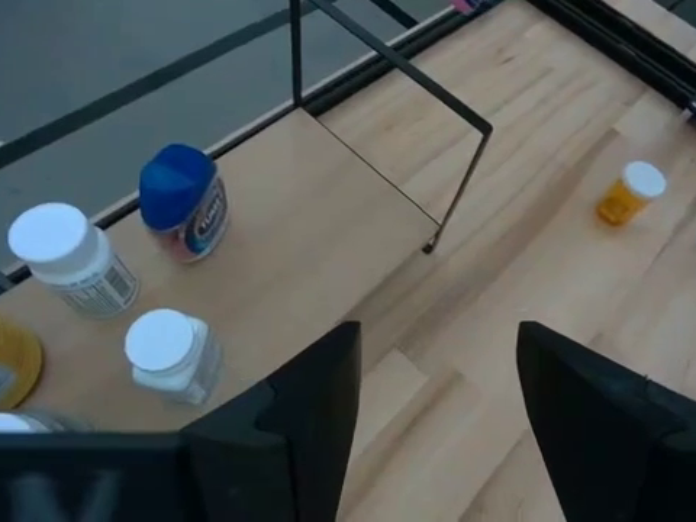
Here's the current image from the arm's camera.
How broad is the blue bottle?
~6.1 cm
If you measured straight from the blue bottle at (x=181, y=187) to the white cap at (x=161, y=335) with a ruler, what would you get?
~10.6 cm
